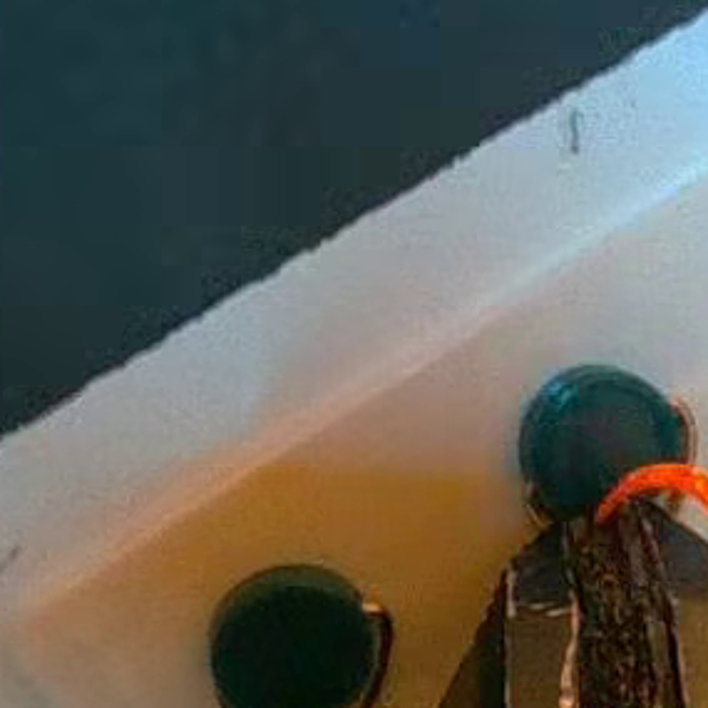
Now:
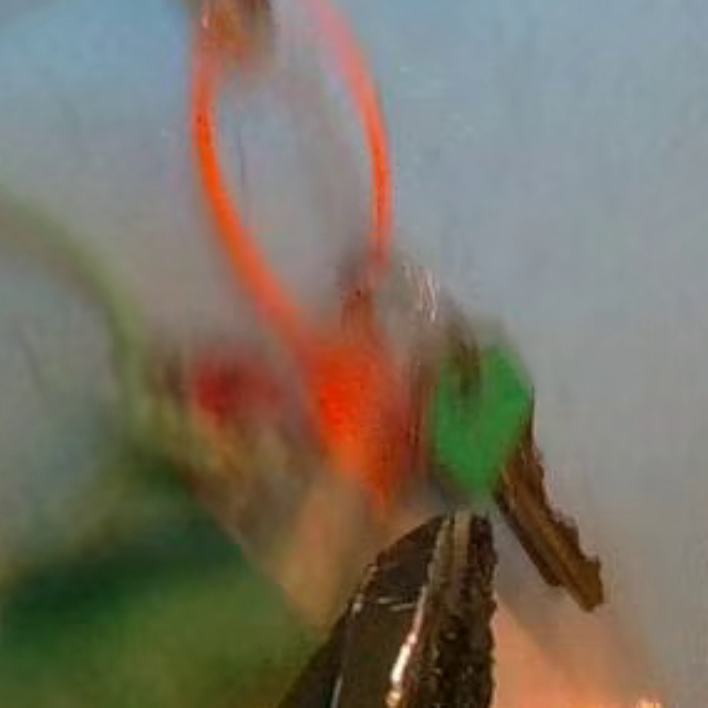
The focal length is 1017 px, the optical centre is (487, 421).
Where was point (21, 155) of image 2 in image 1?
out of view
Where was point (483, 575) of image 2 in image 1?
on the gripper
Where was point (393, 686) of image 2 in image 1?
on the gripper
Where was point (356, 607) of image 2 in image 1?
on the gripper
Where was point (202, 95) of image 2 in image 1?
out of view
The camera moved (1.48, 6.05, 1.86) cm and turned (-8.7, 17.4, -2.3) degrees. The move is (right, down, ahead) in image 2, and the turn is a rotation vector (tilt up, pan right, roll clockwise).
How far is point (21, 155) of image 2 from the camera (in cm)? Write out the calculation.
In image 1: out of view, so can't triangulate
Depth ~ 12.0 cm
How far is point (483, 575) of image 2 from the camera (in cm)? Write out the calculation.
In image 1: it moves with the camera, so can't triangulate
Depth ~ 10.0 cm
